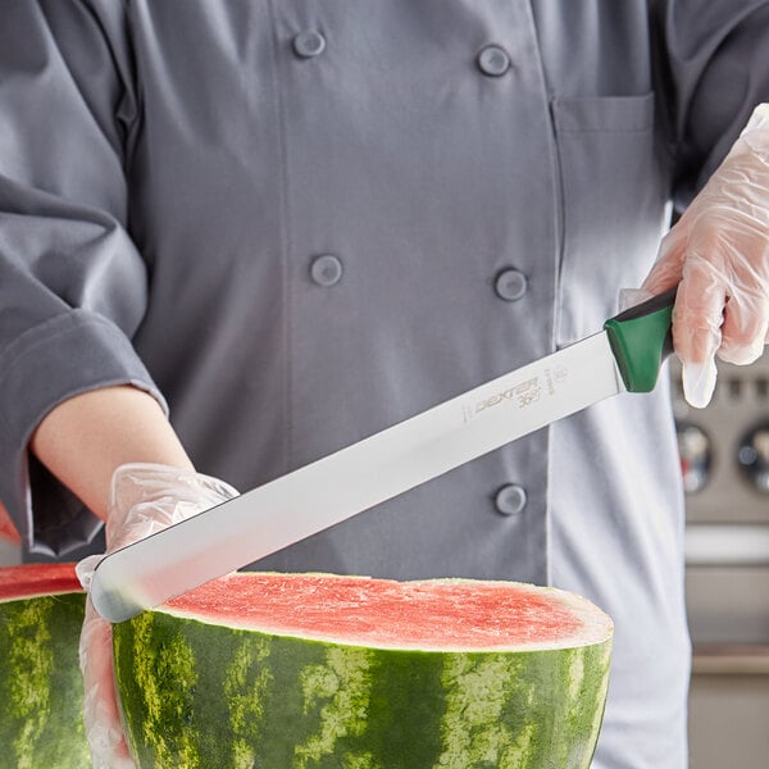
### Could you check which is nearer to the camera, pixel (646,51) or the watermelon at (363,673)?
The watermelon at (363,673)

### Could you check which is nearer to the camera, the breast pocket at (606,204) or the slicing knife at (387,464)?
The slicing knife

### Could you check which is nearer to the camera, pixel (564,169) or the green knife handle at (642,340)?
The green knife handle at (642,340)

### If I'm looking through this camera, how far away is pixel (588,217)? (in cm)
Roughly 132.2 centimeters

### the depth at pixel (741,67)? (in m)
Roughly 1.337 meters

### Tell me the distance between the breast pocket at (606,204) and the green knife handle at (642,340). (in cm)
Roughly 33.8 centimeters

